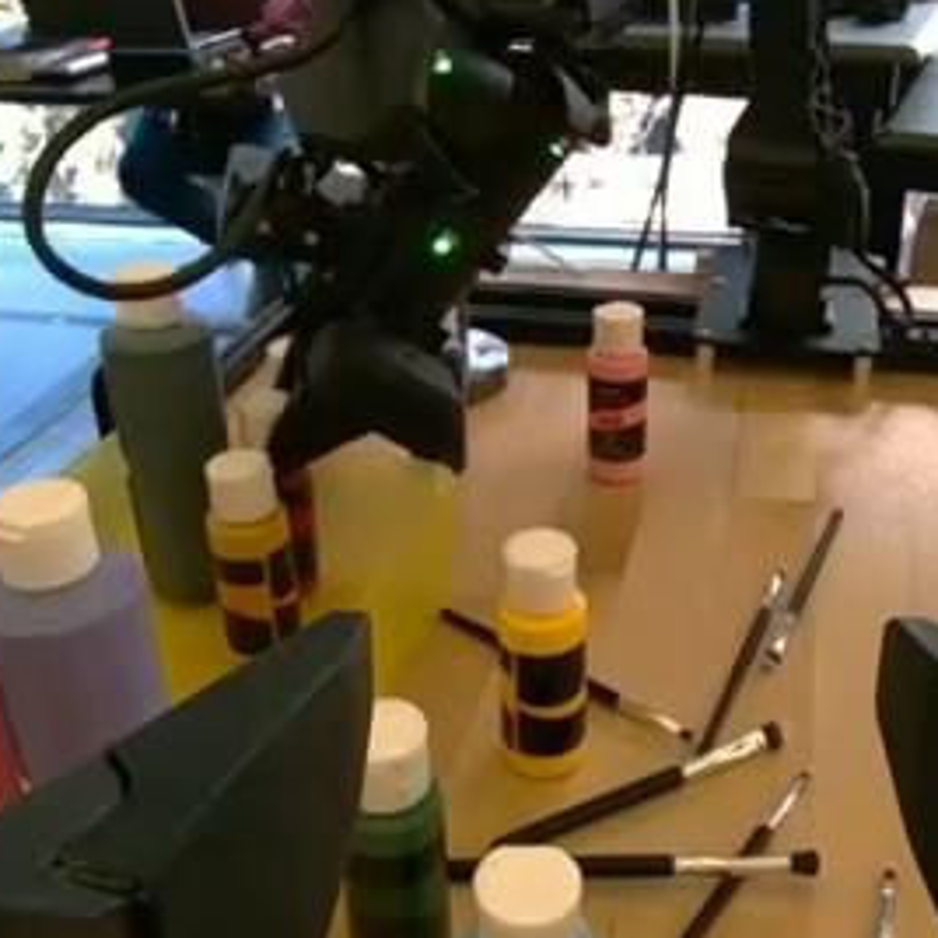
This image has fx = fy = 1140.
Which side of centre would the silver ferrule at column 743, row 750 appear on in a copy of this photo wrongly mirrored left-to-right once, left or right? Left.
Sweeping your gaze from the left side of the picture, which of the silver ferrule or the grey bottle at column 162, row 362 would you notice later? The silver ferrule.
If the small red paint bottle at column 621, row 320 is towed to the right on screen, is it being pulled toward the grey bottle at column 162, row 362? No.
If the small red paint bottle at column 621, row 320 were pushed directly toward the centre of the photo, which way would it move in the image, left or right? Left.
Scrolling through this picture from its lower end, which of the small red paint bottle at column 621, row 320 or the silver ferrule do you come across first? The silver ferrule.
